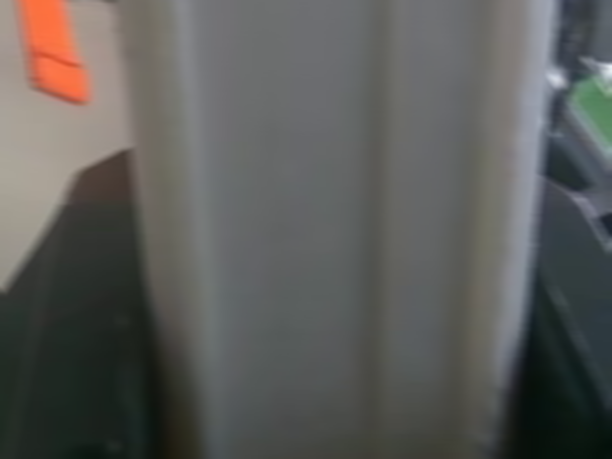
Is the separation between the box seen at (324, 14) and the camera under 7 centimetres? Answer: yes
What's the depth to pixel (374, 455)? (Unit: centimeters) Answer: 6.5 centimetres
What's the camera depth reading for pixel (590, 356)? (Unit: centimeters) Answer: 6.2 centimetres
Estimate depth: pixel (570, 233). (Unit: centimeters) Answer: 7.3 centimetres
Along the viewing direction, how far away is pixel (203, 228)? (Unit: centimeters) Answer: 5.8 centimetres
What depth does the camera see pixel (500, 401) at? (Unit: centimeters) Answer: 6.5 centimetres
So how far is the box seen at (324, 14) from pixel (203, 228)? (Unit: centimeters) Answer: 1.6 centimetres
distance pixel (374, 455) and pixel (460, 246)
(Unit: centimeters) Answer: 1.6 centimetres
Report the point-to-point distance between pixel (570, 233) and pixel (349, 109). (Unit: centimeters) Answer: 2.5 centimetres
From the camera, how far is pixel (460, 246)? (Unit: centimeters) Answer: 6.0 centimetres
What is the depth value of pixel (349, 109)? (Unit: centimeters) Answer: 5.8 centimetres
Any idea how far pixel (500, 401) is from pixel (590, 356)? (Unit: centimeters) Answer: 0.7 centimetres
